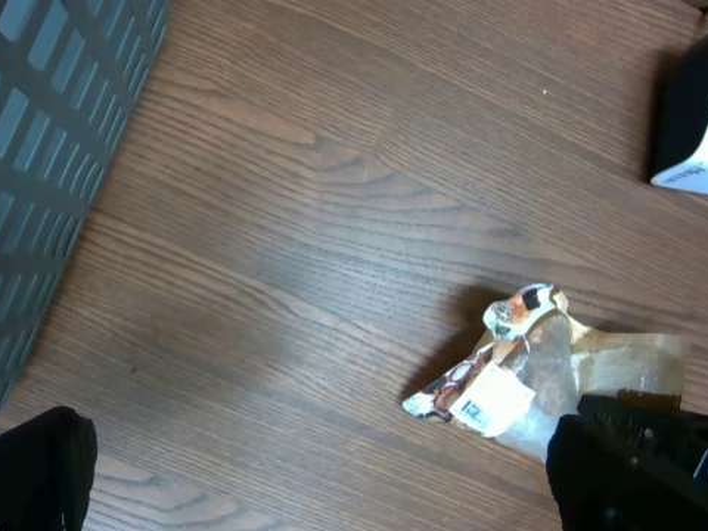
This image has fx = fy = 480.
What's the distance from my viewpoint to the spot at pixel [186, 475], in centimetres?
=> 34.6
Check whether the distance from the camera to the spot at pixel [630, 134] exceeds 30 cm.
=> yes
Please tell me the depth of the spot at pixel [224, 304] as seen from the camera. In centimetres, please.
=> 35.7
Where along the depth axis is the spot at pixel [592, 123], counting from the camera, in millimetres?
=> 428
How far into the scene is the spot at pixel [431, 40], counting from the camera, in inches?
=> 15.8
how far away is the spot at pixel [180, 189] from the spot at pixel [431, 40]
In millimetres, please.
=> 237
